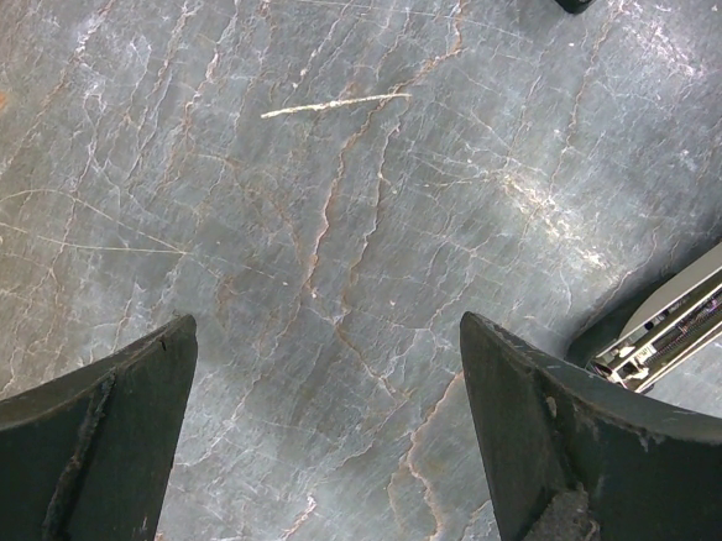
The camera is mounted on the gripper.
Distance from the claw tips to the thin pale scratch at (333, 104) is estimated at 4.8 inches.
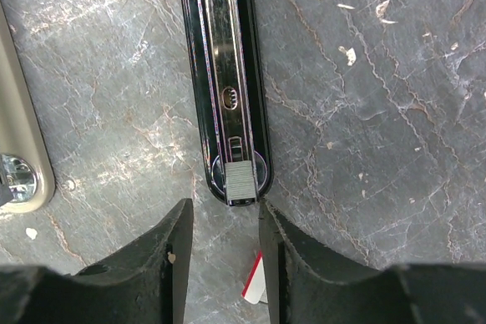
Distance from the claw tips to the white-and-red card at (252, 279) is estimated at 2.4 inches.
